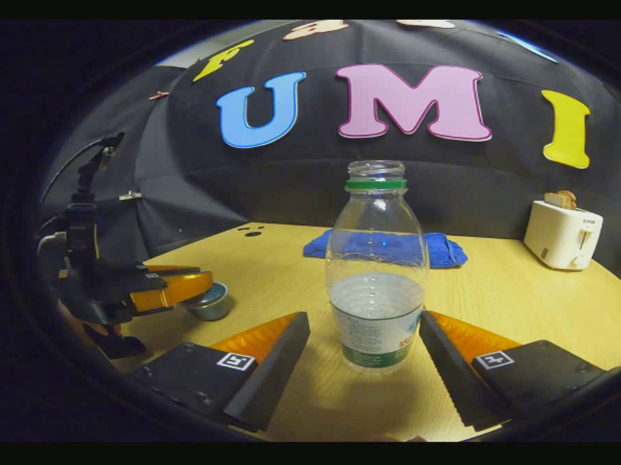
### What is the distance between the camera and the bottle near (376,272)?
4.5 inches

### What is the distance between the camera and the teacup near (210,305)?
10.2 inches

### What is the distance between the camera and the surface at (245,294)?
14.6 inches

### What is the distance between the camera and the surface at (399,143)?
18.7 inches

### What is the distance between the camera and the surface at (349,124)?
19.9 inches

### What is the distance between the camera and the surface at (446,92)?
13.7 inches

